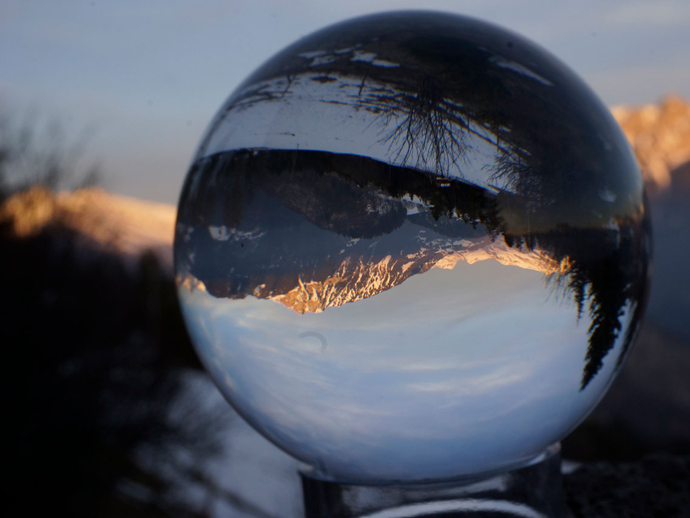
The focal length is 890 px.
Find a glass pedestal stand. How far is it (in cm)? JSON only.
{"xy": [446, 498], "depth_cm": 15.5}
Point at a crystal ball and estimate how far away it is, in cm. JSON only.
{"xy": [412, 249], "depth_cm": 13.3}
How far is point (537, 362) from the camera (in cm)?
14.1
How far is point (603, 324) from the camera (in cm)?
15.0
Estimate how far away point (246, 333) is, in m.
0.146
